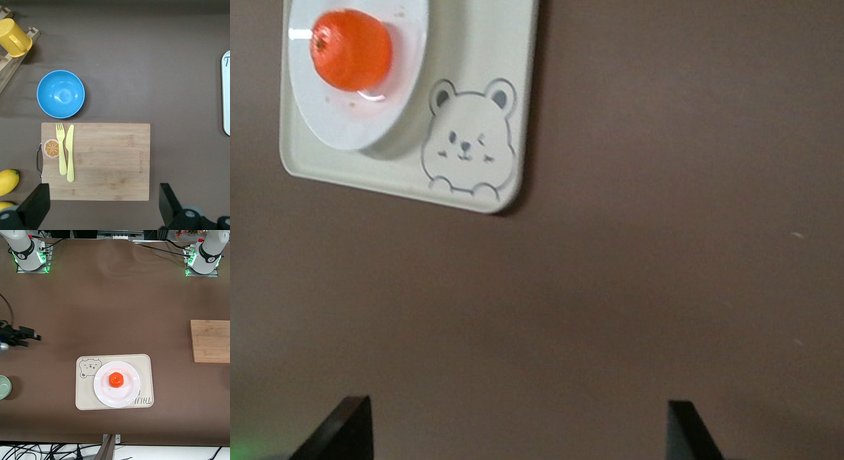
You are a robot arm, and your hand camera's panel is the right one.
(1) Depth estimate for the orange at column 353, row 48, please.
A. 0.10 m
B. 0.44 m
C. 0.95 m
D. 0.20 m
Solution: B.
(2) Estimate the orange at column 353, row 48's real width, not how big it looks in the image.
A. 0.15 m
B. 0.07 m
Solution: B.
